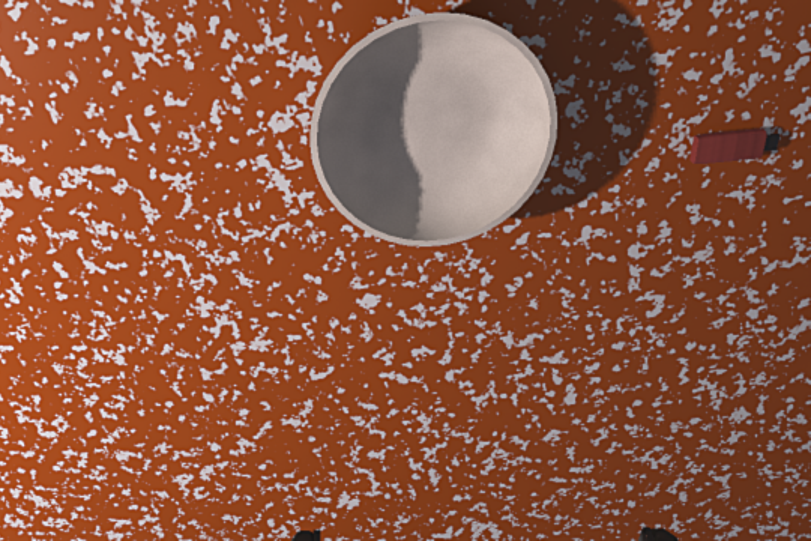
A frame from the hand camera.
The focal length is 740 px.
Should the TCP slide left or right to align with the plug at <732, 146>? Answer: Right
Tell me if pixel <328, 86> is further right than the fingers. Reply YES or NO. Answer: NO
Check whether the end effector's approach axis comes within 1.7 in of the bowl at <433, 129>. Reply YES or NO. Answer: NO
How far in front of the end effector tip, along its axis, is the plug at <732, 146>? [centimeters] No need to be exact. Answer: ~26 cm
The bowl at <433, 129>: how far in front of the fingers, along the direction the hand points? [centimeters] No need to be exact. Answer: ~26 cm
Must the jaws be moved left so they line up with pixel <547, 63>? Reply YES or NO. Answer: NO
